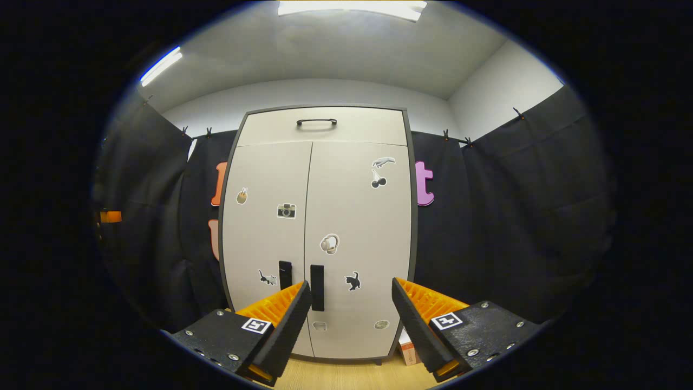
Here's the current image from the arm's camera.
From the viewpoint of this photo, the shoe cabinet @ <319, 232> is 39.8 centimeters away.
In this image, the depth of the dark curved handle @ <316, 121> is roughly 49.4 centimeters.
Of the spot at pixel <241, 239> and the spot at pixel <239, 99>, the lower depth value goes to the spot at pixel <241, 239>.
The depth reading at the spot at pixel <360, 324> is 33.6 centimeters.
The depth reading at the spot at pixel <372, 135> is 47.6 centimeters.
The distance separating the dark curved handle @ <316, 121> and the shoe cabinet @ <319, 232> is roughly 38.6 centimeters.
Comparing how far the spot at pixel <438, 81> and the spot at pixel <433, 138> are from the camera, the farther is the spot at pixel <438, 81>.
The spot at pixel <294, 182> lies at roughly 43.5 centimeters from the camera.
